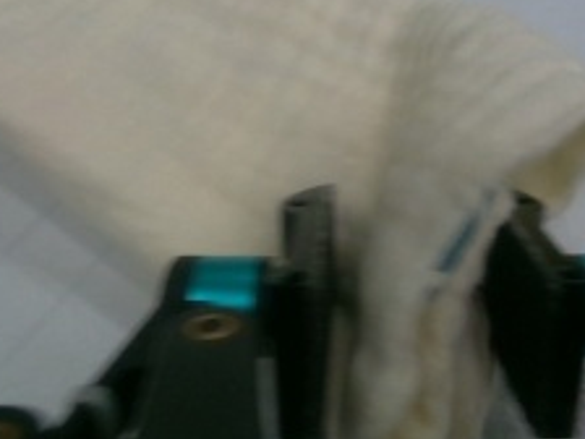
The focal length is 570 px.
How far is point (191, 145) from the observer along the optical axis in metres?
0.11

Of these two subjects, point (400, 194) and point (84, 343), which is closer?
point (400, 194)

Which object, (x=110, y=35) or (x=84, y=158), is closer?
(x=84, y=158)

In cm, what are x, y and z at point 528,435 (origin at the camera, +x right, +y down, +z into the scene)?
(3.7, 3.3, 8.5)

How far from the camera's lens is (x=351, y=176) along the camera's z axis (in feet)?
0.33

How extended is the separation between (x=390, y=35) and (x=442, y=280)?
0.176 ft

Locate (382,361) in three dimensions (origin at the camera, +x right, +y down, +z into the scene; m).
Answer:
(0.013, 0.020, 0.079)

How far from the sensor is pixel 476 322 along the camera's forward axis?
0.273 ft

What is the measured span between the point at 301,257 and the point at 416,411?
0.03m

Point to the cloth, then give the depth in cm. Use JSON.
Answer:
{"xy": [186, 84], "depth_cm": 11.9}

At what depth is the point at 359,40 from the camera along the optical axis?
113 millimetres

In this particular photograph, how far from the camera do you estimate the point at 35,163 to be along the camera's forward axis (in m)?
0.12

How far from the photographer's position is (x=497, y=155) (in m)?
0.08

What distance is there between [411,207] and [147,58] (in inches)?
2.81

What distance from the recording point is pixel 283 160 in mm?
104

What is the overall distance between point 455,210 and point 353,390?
0.03 metres

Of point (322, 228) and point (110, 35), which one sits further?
point (110, 35)

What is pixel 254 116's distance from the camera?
0.361 ft
